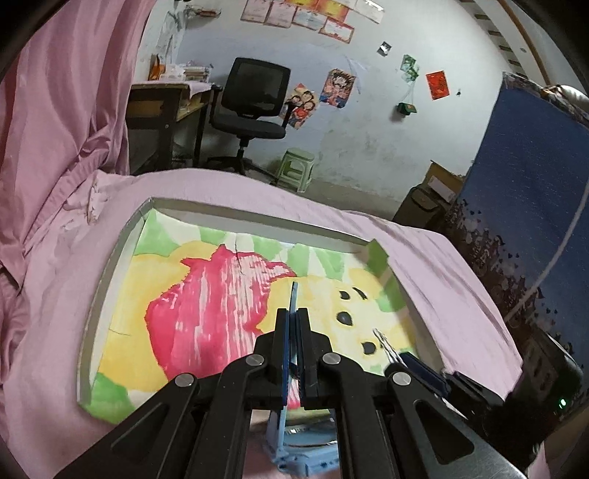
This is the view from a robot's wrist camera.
Operator: Need depth of the point at (253,125) from the camera. [cm] Return JSON.
Robot: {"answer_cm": 133.8}
Operator: Depth to the point at (431,109), please. [cm] Return JSON.
Robot: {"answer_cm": 185.6}
Operator: How far from the camera would you say the shallow grey tray at (110,265) is? [cm] Return JSON.
Robot: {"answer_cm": 15.0}
